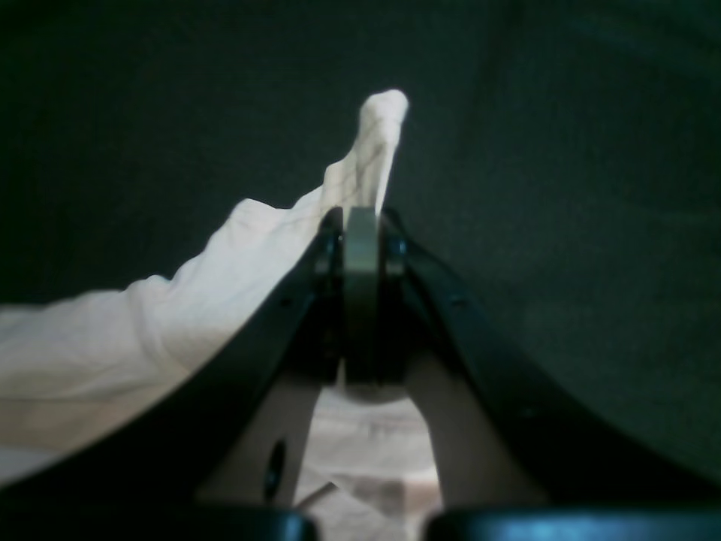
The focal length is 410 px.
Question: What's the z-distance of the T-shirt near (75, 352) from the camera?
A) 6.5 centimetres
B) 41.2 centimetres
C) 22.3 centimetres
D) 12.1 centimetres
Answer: C)

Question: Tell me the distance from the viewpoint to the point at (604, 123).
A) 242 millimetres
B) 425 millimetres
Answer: A)

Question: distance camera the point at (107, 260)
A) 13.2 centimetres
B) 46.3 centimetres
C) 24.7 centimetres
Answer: C)

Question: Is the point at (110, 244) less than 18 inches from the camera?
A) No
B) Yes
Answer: B)

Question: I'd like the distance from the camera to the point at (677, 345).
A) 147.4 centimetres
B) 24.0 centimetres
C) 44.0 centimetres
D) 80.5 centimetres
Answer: B)

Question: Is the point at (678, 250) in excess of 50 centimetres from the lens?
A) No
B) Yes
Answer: A)

